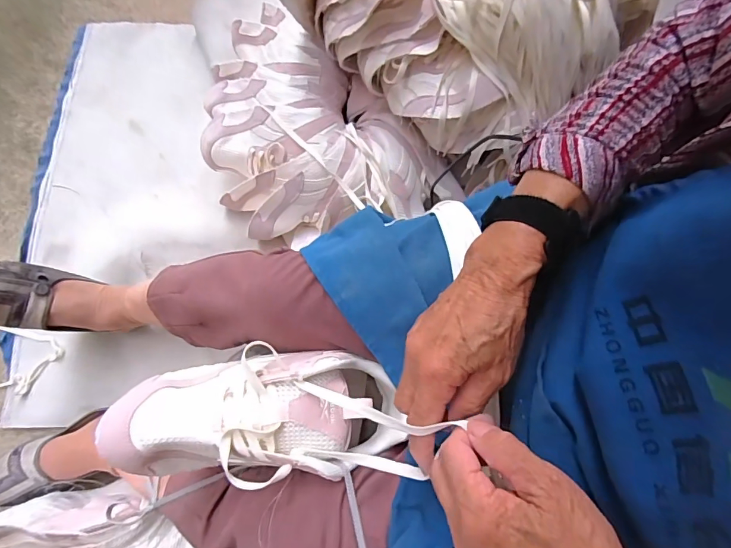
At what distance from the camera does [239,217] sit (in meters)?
0.723

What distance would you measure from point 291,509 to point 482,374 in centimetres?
20.2

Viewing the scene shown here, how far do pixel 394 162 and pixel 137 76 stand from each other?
557mm

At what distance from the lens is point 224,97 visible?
712mm

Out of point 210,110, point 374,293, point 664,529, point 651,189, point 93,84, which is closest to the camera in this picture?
point 664,529

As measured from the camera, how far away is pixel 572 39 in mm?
479

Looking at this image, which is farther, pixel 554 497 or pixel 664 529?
pixel 664 529

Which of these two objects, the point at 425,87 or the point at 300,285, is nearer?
the point at 300,285

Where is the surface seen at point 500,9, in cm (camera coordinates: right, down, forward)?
(15.0, -29.3, 46.7)

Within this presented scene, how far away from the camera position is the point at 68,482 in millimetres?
585

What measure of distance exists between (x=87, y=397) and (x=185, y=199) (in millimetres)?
357

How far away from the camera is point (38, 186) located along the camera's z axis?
0.761 meters

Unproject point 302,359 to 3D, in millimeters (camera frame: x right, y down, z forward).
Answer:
(-54, 73, 361)

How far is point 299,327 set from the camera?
368 millimetres

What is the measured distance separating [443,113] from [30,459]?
0.717 metres

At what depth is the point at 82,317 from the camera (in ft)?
1.911

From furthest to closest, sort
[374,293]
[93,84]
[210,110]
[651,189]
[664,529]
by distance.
[93,84], [210,110], [374,293], [651,189], [664,529]

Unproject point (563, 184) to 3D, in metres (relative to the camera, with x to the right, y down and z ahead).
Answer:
(0.127, -0.057, 0.270)

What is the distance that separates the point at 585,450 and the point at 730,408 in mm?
96

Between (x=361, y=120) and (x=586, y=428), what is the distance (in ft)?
1.839

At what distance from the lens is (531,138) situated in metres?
0.318

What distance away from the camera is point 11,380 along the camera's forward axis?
2.207 ft
